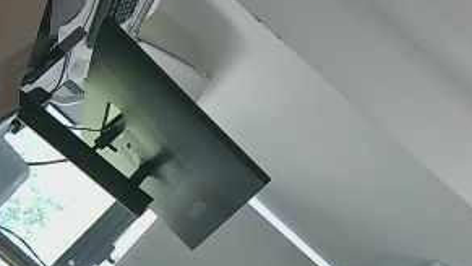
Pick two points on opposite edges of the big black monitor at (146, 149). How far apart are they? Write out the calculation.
Actual size: about 31.1 cm
Endpoints: (86, 88), (220, 225)
Apparent size = sqrt((220 - 86)^2 + (225 - 88)^2) = 192 px
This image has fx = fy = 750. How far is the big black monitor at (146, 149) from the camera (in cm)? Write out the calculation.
Depth = focal length * actual size / apparent size = 750 * 31.1 / 192 = 121.5 cm
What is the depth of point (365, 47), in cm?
249.6
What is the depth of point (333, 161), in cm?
260.1
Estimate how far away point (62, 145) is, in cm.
123.2
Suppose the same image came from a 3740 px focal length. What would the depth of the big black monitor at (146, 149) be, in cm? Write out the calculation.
Depth = focal length * actual size / apparent size = 3740 * 31.1 / 192 = 605.8 cm
